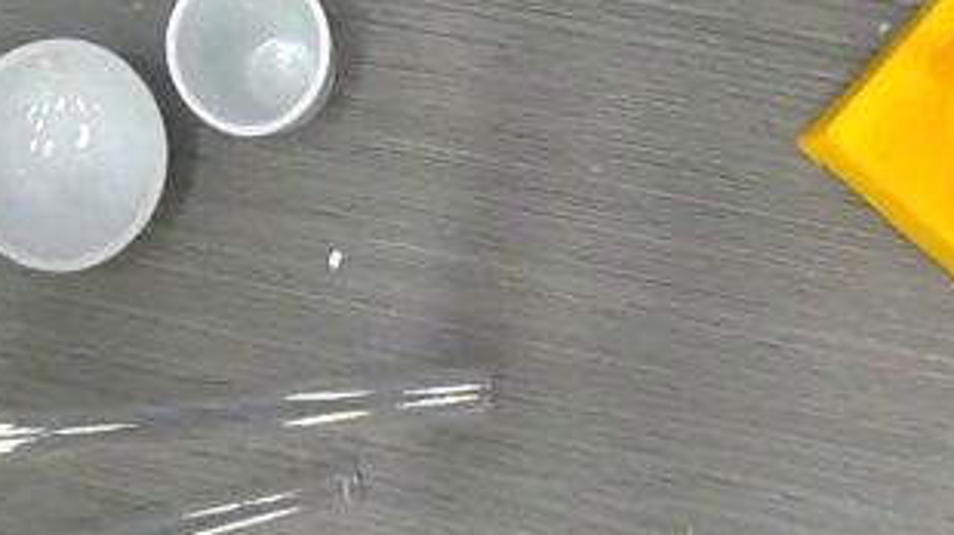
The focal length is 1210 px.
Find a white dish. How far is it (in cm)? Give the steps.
Location: (53, 130)
Opposite edges: (58, 41), (58, 272)
Size in pixels = 272 - 41 = 231 px
True size ≈ 6.5 cm
Distance from the camera = focal length * true size / size in pixels = 1210 * 6.5 / 231 = 34.0 cm
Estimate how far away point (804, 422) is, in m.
0.357
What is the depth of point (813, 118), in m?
0.349
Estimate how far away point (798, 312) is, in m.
0.354
